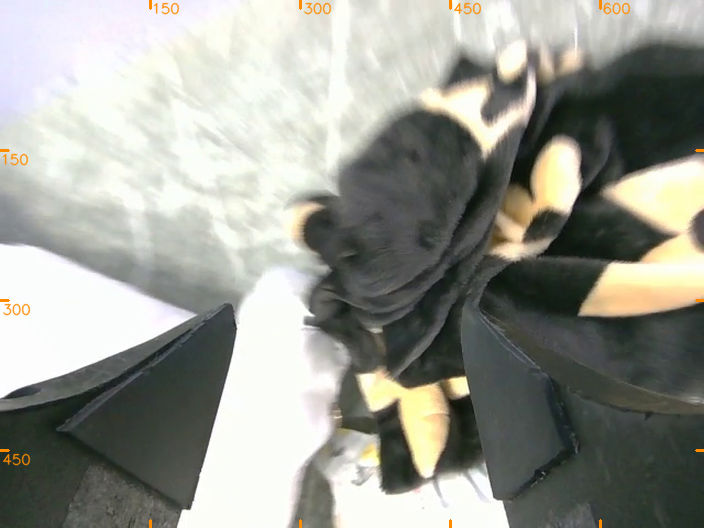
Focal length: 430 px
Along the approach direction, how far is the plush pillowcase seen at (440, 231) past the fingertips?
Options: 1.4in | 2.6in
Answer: 2.6in
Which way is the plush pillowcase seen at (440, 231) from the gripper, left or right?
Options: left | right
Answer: right
